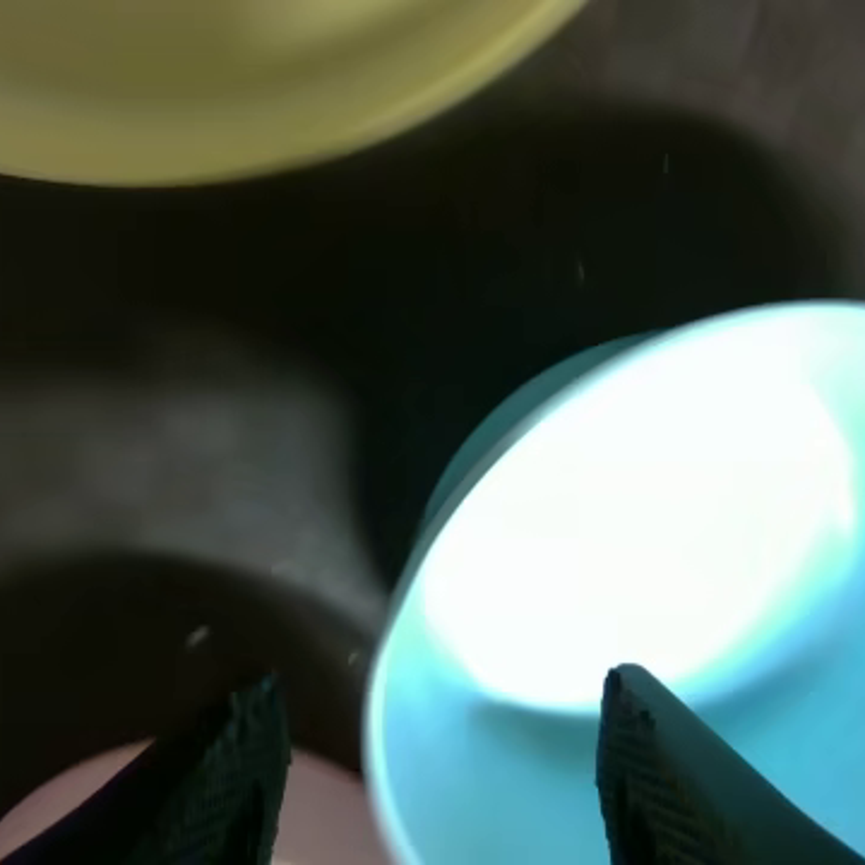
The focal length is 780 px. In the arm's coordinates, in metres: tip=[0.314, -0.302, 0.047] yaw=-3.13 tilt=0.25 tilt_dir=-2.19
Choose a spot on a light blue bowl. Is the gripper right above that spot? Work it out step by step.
Light blue bowl: at (786, 553)
Going straight down, the gripper lands at: (384, 545)
Gap right in the image: about 0.079 m
Gap up in the image: about -0.003 m
Image right, in the arm's axes = (cos(yaw), sin(yaw)) = (cos(-3.13), sin(-3.13)) = (-1.000, -0.012)
Image up, in the arm's axes = (-sin(yaw), cos(yaw)) = (0.012, -1.000)
Move = gap right * image right + gap up * image up = 0.079 * (-1.000, -0.012) + (-0.003) * (0.012, -1.000) = (-0.079, 0.002) m
New position = tip + move = (0.314, -0.302) + (-0.079, 0.002) = (0.235, -0.300) m
Distance to move = sqrt((-0.079)^2 + 0.002^2) = 0.079 m
Lined up (within 0.02 m)? 0.079 >= 0.02, so no
